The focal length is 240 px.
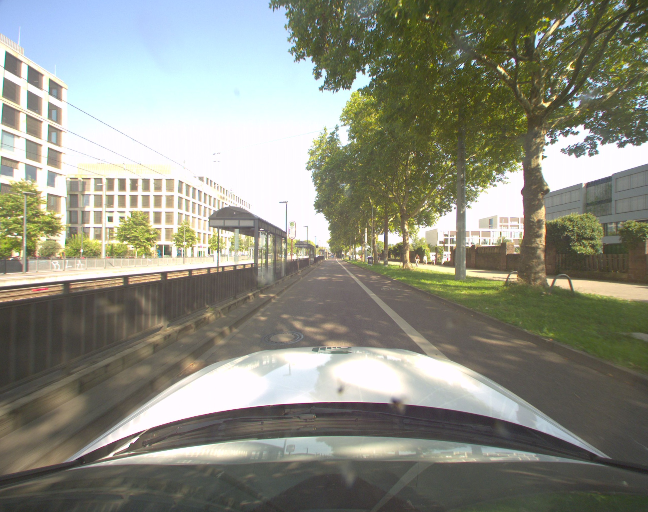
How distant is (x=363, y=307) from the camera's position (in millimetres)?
6960

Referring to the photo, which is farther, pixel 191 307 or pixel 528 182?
pixel 528 182

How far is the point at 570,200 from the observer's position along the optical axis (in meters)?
50.7

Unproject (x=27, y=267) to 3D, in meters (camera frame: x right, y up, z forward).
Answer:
(-17.36, -0.76, 13.97)

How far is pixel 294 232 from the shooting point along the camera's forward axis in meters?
18.2

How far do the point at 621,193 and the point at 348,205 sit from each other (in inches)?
1877

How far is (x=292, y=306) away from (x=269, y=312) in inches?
32.7

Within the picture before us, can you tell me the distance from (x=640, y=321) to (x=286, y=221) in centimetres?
1421

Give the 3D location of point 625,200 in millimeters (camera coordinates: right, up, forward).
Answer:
(50501, 9115, 41181)

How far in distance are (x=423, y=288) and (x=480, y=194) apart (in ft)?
71.3

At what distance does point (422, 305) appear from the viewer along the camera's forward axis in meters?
7.13

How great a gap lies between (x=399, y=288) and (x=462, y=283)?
353cm

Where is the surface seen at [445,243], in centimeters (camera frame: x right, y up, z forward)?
(1707, 165, 3532)

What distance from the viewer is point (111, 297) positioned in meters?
6.38

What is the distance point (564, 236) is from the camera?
15.9m

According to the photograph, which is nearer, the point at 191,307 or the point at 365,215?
the point at 191,307

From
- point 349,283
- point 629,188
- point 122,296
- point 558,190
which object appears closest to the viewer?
point 122,296

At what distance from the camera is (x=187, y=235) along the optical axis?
47159 millimetres

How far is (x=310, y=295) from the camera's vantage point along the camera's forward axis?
371 inches

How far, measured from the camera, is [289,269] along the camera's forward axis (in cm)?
1516

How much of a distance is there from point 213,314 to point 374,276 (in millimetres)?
13570

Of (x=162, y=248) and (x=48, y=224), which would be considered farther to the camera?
(x=162, y=248)

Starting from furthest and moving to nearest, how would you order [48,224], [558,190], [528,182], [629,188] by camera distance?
[558,190]
[629,188]
[48,224]
[528,182]
